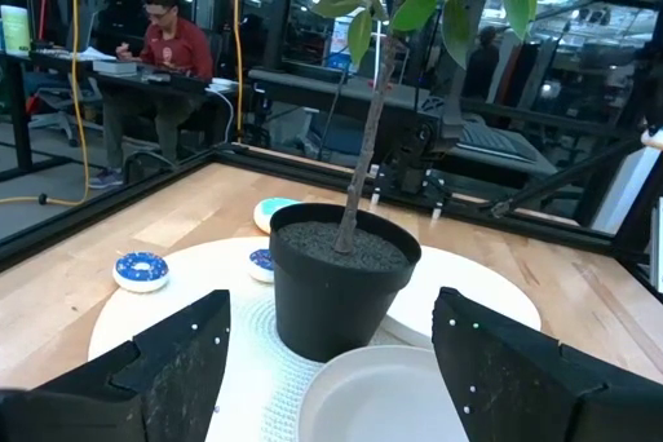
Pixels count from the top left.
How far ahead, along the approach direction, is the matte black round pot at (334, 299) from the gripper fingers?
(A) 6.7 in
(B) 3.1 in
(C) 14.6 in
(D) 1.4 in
(A) 6.7 in
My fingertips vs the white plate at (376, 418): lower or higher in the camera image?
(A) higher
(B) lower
(A) higher
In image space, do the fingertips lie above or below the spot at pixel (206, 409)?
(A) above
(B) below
(A) above
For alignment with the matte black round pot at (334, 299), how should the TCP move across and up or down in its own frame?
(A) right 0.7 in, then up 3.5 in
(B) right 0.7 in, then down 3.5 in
(B) right 0.7 in, then down 3.5 in
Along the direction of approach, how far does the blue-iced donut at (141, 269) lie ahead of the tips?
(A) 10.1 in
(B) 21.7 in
(A) 10.1 in
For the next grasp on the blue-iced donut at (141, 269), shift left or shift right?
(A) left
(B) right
(A) left
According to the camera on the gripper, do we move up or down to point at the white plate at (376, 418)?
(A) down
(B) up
(A) down
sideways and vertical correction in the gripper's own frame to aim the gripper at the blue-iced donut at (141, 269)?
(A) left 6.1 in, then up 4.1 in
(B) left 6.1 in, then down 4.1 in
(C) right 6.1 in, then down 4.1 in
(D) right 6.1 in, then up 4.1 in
(B) left 6.1 in, then down 4.1 in
